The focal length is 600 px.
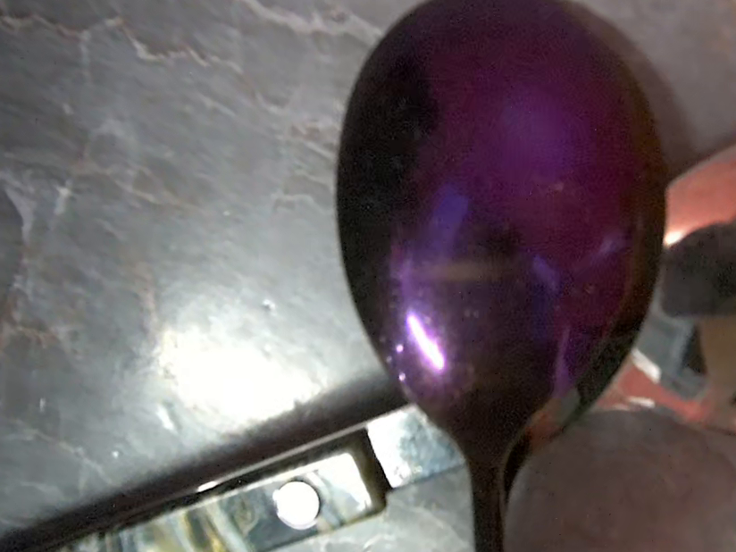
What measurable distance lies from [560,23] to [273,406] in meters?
0.072

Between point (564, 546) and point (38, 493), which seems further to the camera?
point (38, 493)

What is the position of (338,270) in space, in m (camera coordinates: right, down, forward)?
(-0.004, -0.001, 0.097)

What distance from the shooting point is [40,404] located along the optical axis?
0.117 meters

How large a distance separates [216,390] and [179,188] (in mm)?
32

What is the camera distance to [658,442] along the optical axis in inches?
3.60

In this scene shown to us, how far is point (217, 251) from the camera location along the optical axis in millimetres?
101

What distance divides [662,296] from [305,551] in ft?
0.252

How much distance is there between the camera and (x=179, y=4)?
9.3 centimetres

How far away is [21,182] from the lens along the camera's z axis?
10.7 cm

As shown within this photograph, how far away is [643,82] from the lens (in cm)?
7.8

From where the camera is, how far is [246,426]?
10.9cm

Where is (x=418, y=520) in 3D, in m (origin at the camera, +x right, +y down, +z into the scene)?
(0.010, 0.039, 0.106)

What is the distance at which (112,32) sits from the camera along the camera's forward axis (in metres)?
0.096

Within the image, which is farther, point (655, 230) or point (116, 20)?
point (116, 20)

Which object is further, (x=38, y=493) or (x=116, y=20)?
(x=38, y=493)

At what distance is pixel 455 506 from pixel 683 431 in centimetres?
4.0

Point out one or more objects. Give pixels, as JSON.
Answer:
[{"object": "purple spoon", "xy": [497, 186]}]
